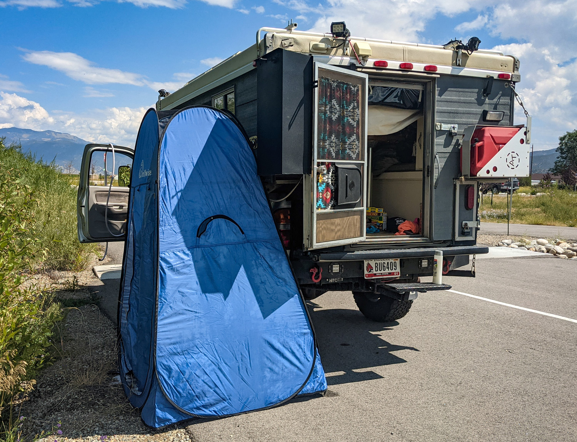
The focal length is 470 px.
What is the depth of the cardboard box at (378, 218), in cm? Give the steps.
Endpoints: (376, 207), (376, 232)
Actual size ≈ 33.8 cm
Size in the image = 232 - 207 = 25 px
Depth = focal length · actual size / size in the image = 470 · 33.8 / 25 = 635.4 cm
